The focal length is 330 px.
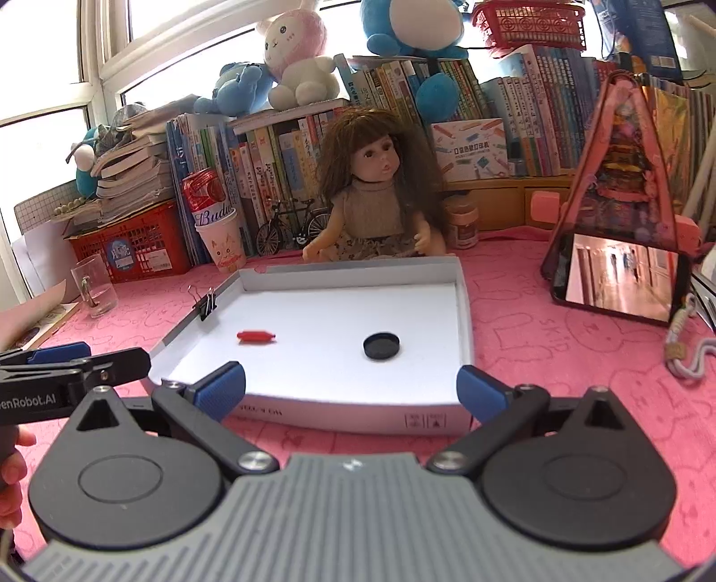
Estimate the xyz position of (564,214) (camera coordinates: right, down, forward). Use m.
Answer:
(0.231, -0.077, 0.306)

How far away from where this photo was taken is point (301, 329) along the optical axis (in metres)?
0.359

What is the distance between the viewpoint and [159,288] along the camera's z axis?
0.568 m

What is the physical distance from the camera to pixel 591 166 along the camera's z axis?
26.3 centimetres

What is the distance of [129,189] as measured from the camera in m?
0.543

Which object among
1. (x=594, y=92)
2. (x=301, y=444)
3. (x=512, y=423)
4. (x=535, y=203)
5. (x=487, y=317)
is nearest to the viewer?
(x=512, y=423)

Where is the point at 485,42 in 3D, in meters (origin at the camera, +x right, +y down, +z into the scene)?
(0.255, -0.469, 0.483)

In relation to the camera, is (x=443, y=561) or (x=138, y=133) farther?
(x=138, y=133)

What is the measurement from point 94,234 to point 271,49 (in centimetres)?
57.6

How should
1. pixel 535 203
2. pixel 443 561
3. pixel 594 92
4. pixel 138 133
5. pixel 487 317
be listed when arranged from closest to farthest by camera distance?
pixel 443 561 → pixel 487 317 → pixel 535 203 → pixel 594 92 → pixel 138 133

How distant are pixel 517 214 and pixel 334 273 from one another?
0.316m

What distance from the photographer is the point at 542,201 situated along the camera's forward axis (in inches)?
14.03

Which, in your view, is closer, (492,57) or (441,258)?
(441,258)

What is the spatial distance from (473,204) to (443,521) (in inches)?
18.65

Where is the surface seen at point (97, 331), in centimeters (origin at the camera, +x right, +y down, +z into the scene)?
(-43.3, 7.9, 43.8)

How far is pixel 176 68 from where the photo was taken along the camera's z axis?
0.663 meters

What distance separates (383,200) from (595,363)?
1.101 feet

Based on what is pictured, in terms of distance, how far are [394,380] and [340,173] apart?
0.283 metres

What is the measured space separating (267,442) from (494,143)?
506 mm

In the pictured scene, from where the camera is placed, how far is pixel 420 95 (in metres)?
0.465

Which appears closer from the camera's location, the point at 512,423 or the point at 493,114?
the point at 512,423

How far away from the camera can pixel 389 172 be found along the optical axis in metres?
0.430

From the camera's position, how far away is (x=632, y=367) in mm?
208
